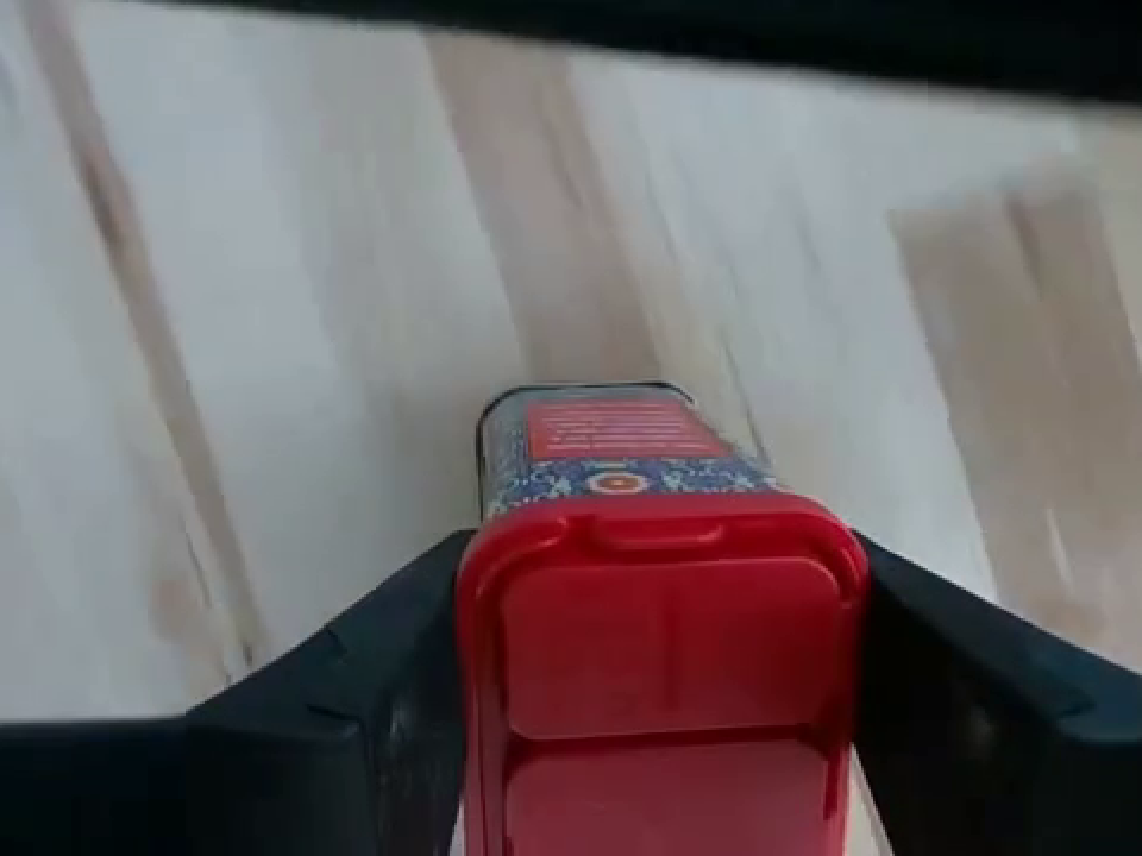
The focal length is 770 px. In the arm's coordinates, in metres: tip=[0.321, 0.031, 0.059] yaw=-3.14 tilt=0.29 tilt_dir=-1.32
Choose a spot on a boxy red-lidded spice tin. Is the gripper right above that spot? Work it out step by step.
Boxy red-lidded spice tin: at (657, 643)
Spot straight below the gripper: (656, 563)
Offset right in the image: about -0.001 m
Offset up in the image: about -0.002 m
Image right, in the arm's axes = (cos(yaw), sin(yaw)) = (cos(-3.14), sin(-3.14)) = (-1.000, -0.002)
Image up, in the arm's axes = (-sin(yaw), cos(yaw)) = (0.002, -1.000)
Move = offset right * image right + offset up * image up = -0.001 * (-1.000, -0.002) + (-0.002) * (0.002, -1.000) = (0.001, 0.002) m
Goal = tip + move = (0.321, 0.031) + (0.001, 0.002) = (0.322, 0.033) m
Distance to move = sqrt(0.001^2 + 0.002^2) = 0.002 m
Lined up (within 0.02 m)? 0.002 < 0.02, so yes
